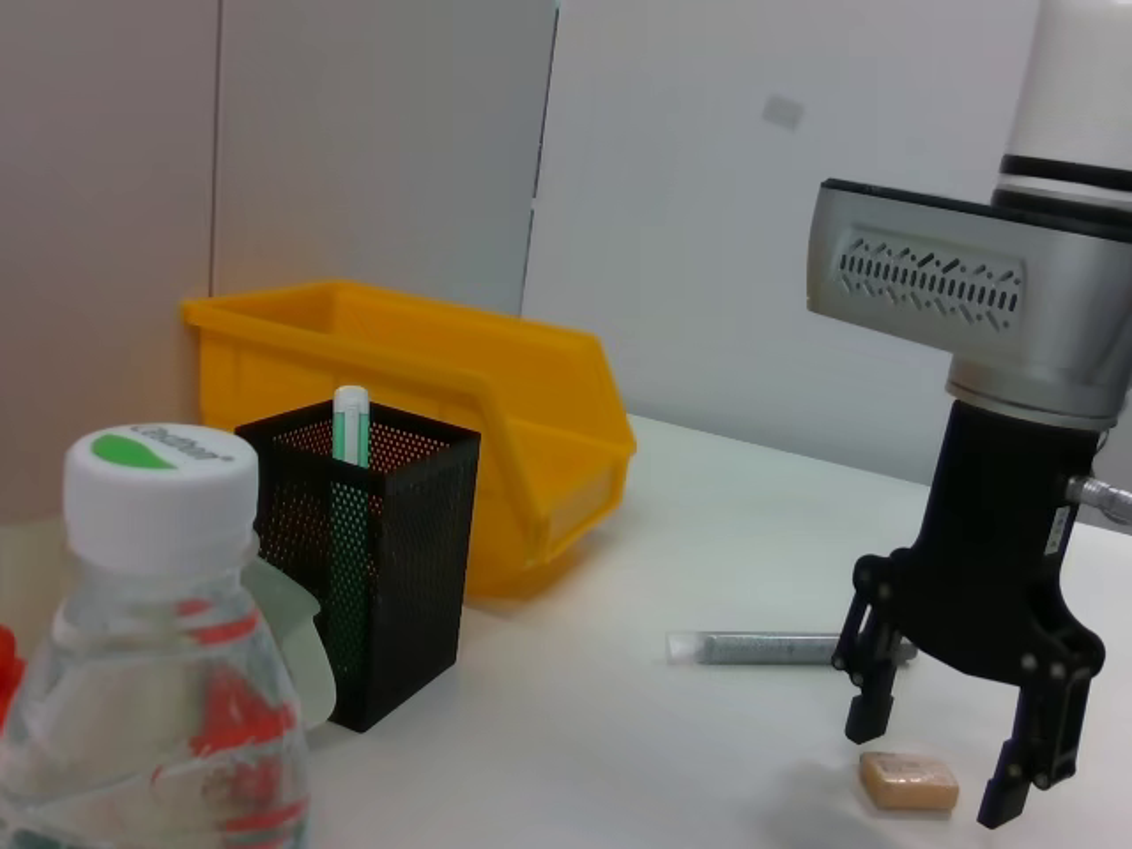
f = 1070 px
Between the grey glue stick @ [779, 648] and the pen holder @ [363, 558], the distance is 22.1cm.
For the eraser @ [910, 786], the width is 2.2cm.
The camera sees the eraser @ [910, 786] at a depth of 41.8cm.
